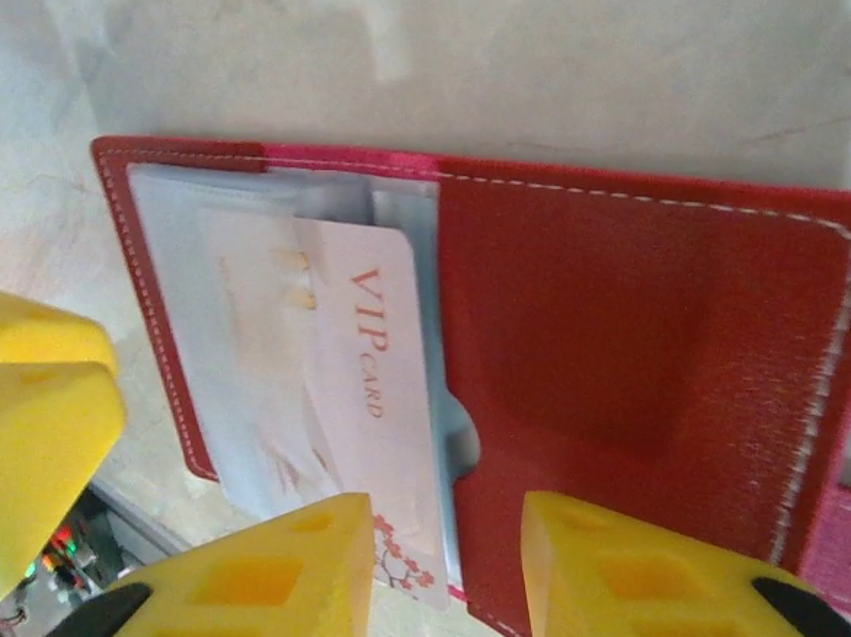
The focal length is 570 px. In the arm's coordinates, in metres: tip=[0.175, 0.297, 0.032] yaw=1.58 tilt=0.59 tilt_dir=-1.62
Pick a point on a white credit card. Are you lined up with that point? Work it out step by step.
White credit card: at (364, 361)
Spot straight below the gripper: (491, 468)
Gap right in the picture ≈ -0.023 m
Gap up in the picture ≈ 0.020 m
Picture right, in the arm's axes = (cos(yaw), sin(yaw)) = (cos(1.58), sin(1.58)) = (-0.009, 1.000)
Picture up, in the arm's axes = (-sin(yaw), cos(yaw)) = (-1.000, -0.009)
Move = gap right * picture right + gap up * picture up = -0.023 * (-0.009, 1.000) + 0.020 * (-1.000, -0.009) = (-0.020, -0.023) m
Target = tip + move = (0.175, 0.297) + (-0.020, -0.023) = (0.155, 0.274) m
Length of the move = sqrt((-0.020)^2 + (-0.023)^2) = 0.030 m
Lined up (within 0.02 m)? 0.030 >= 0.02, so no
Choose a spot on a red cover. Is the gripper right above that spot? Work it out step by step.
Red cover: at (658, 339)
Spot straight below the gripper: (491, 468)
Gap right in the picture ≈ 0.024 m
Gap up in the picture ≈ 0.033 m
Picture right, in the arm's axes = (cos(yaw), sin(yaw)) = (cos(1.58), sin(1.58)) = (-0.009, 1.000)
Picture up, in the arm's axes = (-sin(yaw), cos(yaw)) = (-1.000, -0.009)
Move = gap right * picture right + gap up * picture up = 0.024 * (-0.009, 1.000) + 0.033 * (-1.000, -0.009) = (-0.033, 0.024) m
Target = tip + move = (0.175, 0.297) + (-0.033, 0.024) = (0.142, 0.321) m
Length of the move = sqrt((-0.033)^2 + 0.024^2) = 0.041 m
Lined up (within 0.02 m)? 0.041 >= 0.02, so no
